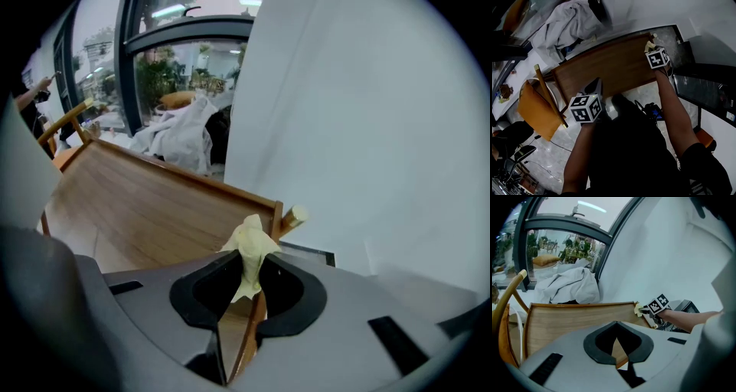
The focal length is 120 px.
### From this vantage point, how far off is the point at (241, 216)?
168 millimetres

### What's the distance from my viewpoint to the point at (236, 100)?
228 millimetres

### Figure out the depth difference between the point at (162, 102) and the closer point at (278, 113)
668 millimetres

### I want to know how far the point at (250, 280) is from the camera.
100 millimetres

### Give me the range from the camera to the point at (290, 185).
391 millimetres

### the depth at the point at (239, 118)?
262 millimetres

